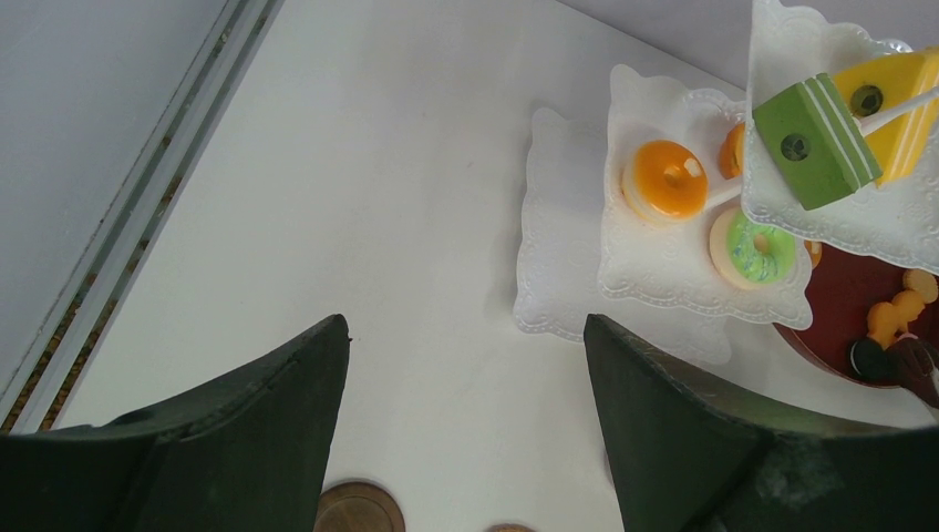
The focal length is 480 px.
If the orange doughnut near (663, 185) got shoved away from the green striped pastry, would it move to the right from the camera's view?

No.

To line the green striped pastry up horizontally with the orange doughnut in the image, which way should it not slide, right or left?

Right.

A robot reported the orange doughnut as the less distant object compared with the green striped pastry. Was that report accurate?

No.

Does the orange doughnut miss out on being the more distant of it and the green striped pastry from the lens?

No.

